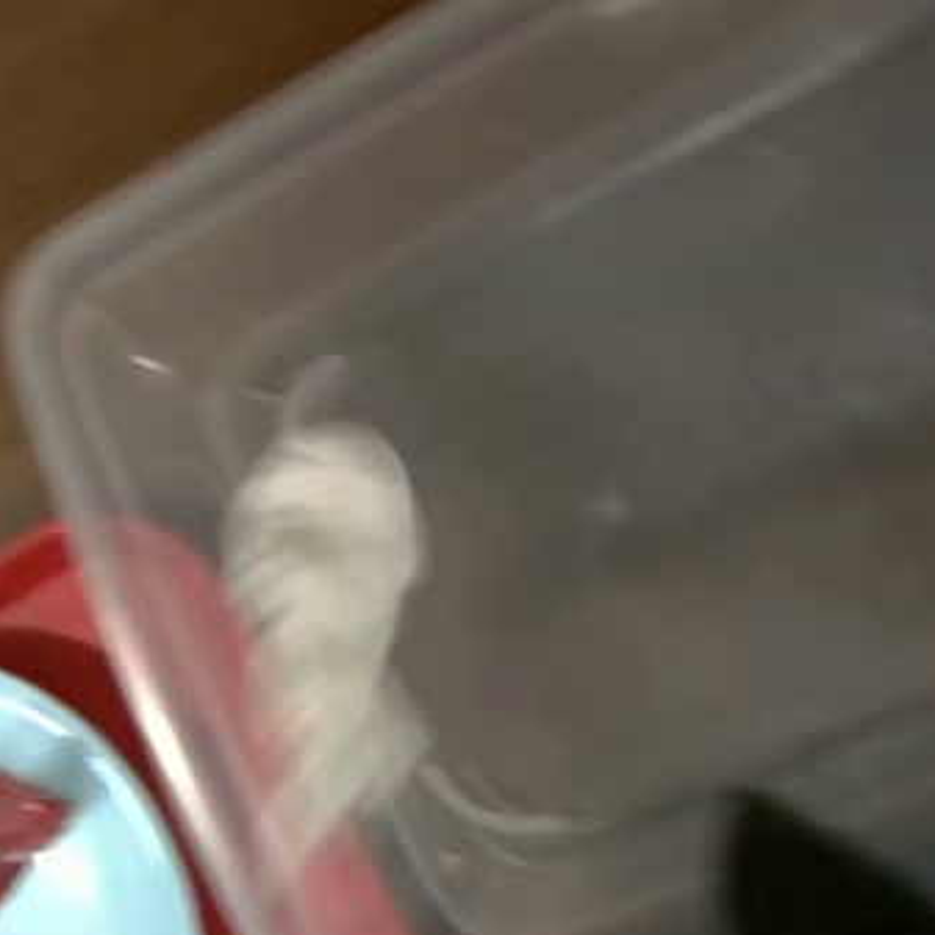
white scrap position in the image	326,559
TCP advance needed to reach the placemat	not visible
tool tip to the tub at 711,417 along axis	16.0 centimeters
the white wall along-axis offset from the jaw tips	white wall not visible
